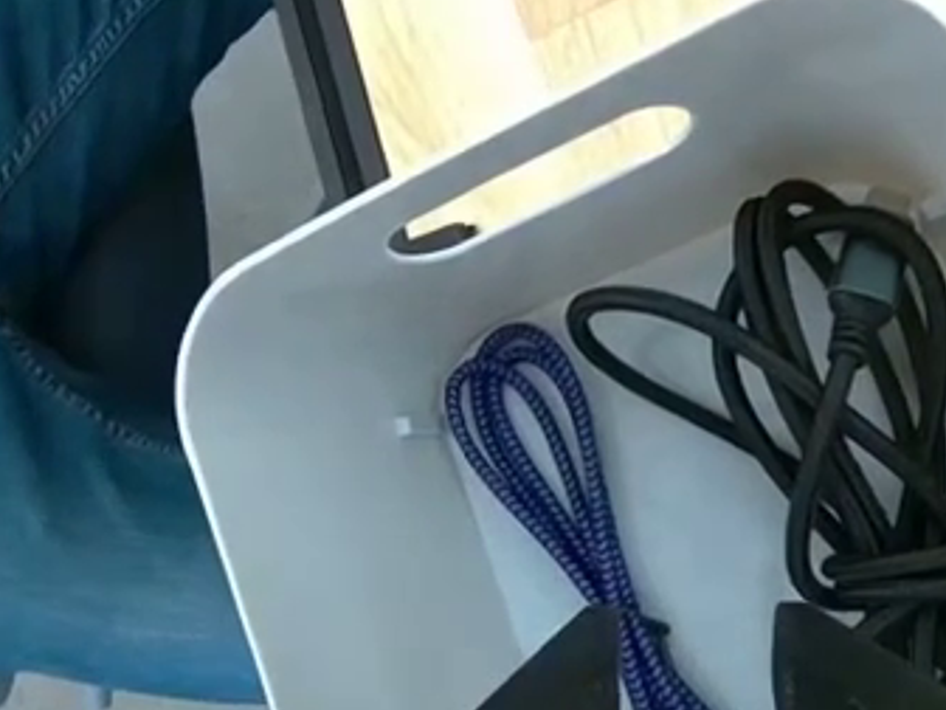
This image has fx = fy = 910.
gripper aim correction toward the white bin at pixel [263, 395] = Left: 3in, then up: 0in.
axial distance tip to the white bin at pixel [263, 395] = 3in.
